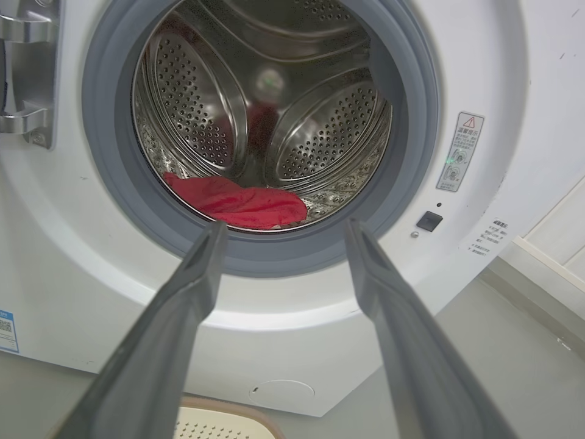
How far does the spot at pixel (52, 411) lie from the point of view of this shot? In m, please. 0.439 m
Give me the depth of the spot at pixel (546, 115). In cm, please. 26.0 cm
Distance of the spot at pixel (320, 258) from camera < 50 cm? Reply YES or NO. YES
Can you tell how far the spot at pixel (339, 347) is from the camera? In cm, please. 44.5 cm
